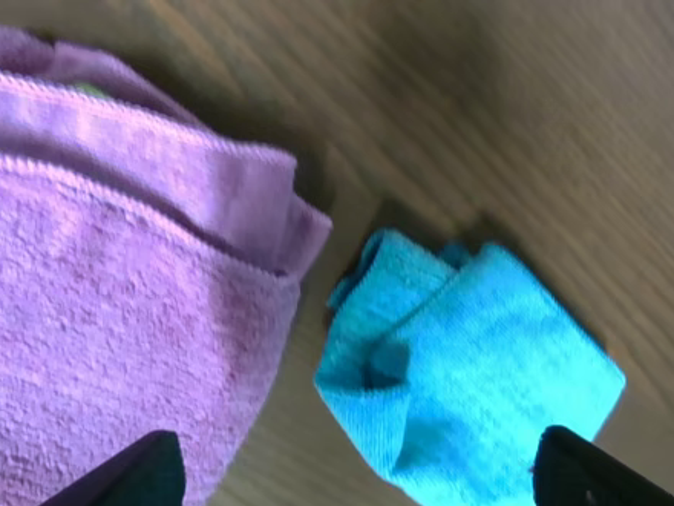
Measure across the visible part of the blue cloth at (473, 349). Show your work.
Real size ≈ 12.4 cm
Edges: (378, 475), (531, 273)
Apparent size = √((531 − 378)² + (475 − 273)²) = 253 px
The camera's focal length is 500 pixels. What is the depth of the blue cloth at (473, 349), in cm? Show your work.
Distance from the camera = focal length × real size / apparent size = 500 × 12.4 / 253 = 24.5 cm
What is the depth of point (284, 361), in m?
0.254
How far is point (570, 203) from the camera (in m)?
0.299
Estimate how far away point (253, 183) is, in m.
0.168
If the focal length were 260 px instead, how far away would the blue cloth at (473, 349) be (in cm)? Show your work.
Distance from the camera = focal length × real size / apparent size = 260 × 12.4 / 253 = 12.7 cm
